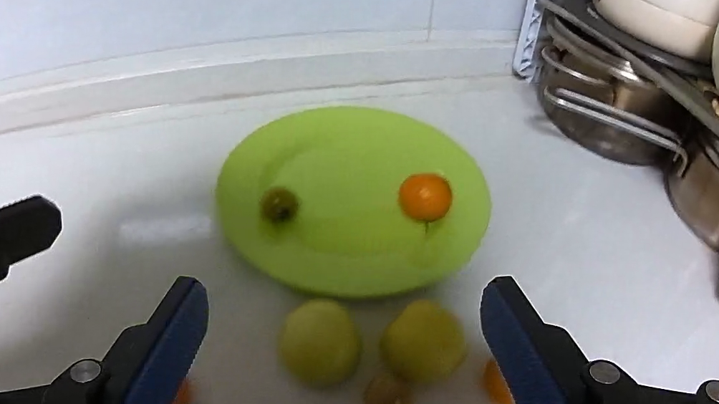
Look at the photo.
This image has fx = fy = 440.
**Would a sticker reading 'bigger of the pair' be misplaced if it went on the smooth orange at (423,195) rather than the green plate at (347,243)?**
yes

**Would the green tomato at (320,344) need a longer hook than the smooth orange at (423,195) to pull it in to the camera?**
no

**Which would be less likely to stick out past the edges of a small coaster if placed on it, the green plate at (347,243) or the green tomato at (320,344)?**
the green tomato

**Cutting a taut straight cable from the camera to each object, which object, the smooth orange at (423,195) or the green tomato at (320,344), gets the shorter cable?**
the green tomato

